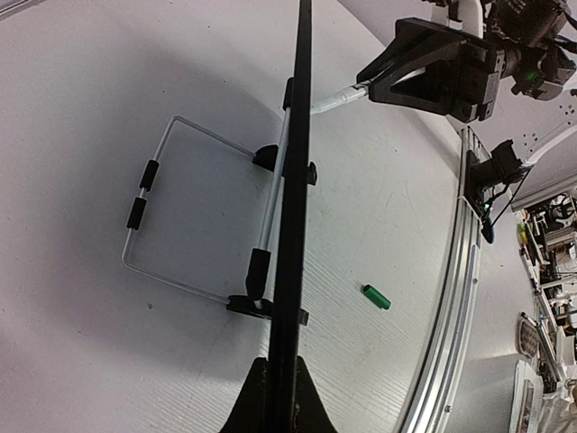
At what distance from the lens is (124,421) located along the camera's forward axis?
17.7 centimetres

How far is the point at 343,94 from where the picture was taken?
194mm

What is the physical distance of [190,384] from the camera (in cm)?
21.6

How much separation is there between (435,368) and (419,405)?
0.062 m

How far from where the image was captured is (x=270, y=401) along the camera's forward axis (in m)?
0.063

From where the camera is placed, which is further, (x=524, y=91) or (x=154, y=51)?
(x=154, y=51)

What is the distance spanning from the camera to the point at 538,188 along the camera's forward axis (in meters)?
0.713

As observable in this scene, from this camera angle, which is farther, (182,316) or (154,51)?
(154,51)

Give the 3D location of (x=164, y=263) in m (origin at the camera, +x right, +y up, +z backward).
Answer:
(-0.097, -0.044, -0.243)

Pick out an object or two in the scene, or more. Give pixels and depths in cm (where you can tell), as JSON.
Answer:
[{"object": "black bar", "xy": [293, 225], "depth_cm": 7.2}, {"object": "wire stand", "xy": [137, 214]}]

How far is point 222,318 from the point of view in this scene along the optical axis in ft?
0.824

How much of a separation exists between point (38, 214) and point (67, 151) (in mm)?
63

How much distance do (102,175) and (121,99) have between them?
0.288ft

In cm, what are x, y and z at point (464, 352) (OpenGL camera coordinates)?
(29.8, -22.8, -39.9)

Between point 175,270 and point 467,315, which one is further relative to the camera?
point 467,315

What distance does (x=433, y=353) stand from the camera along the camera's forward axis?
0.369 m

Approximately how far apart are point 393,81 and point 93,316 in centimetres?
28.2

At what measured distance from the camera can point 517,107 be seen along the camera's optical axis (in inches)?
24.02
